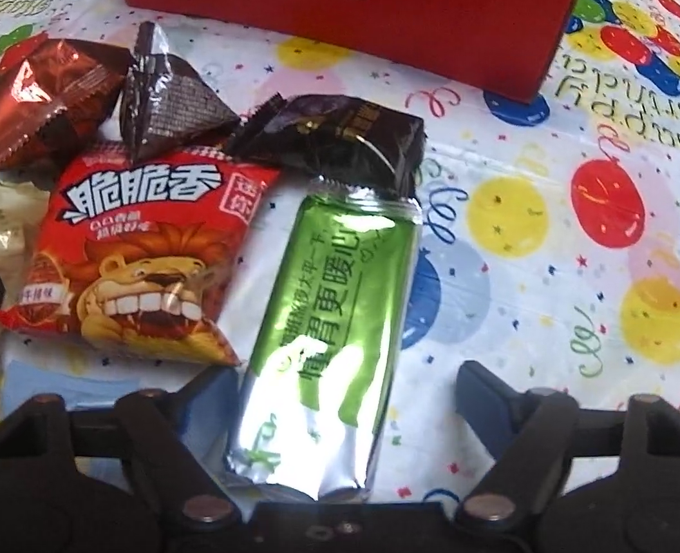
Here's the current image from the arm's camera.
how much farther the spot at column 25, row 139 is than the spot at column 661, row 524 ... 10.9 centimeters
how much farther the spot at column 149, row 104 is than the spot at column 281, row 515 ... 12.0 centimeters
how much farther the spot at column 586, row 209 is than the spot at column 26, row 530 ... 15.9 centimeters
the spot at column 26, row 530 → the spot at column 281, row 515 length ... 3.5 centimeters
true distance the spot at column 25, row 139 to the spot at column 634, row 236 ... 27.2 centimeters
camera-to-spot at column 634, row 236 distance ... 19.8 centimeters
